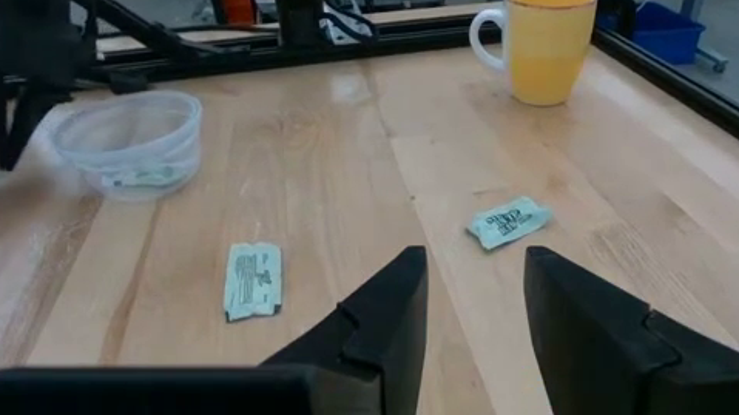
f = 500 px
As seen in the photo, from the orange-yellow mug the gripper is off to the left.
Vertical direction of the orange-yellow mug from the pale green packet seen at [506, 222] in the frame: up
The sideways direction that takes the gripper toward the pale green packet is right.
